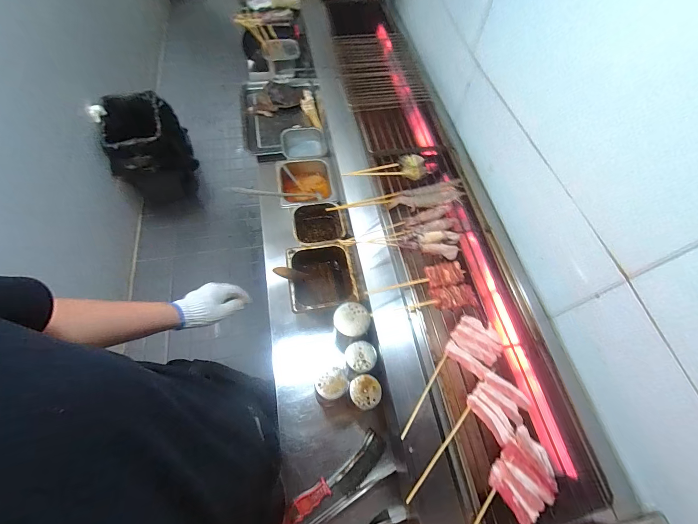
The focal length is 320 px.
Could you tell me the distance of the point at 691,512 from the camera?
0.499 metres

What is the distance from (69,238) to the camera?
4.553 ft

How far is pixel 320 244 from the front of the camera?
800mm

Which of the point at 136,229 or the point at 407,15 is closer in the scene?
the point at 407,15

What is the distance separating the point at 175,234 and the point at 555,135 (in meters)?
1.715

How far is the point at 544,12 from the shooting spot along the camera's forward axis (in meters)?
0.649

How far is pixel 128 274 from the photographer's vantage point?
144.3cm

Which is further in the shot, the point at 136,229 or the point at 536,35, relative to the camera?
the point at 136,229

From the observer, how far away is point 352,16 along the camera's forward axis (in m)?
1.224

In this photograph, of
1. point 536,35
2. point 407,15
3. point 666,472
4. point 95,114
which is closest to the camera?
point 666,472

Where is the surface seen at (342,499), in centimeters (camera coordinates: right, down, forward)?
(-1.2, 46.8, 62.5)

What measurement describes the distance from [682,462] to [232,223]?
6.015 feet

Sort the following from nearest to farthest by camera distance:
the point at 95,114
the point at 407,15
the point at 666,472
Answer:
the point at 666,472
the point at 407,15
the point at 95,114

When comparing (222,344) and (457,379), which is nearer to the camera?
(457,379)

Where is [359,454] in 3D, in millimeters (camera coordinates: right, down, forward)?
(22, 404, 664)

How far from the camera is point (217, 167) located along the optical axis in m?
1.983

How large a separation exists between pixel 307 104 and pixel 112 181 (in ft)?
3.347

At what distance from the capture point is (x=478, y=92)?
817mm

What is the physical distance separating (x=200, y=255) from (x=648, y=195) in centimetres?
176.2

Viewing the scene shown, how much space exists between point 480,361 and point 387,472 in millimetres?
307

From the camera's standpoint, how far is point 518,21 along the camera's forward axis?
0.684m

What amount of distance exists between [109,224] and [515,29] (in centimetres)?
165.9

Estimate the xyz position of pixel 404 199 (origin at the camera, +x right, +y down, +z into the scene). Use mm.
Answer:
(120, -137, 691)
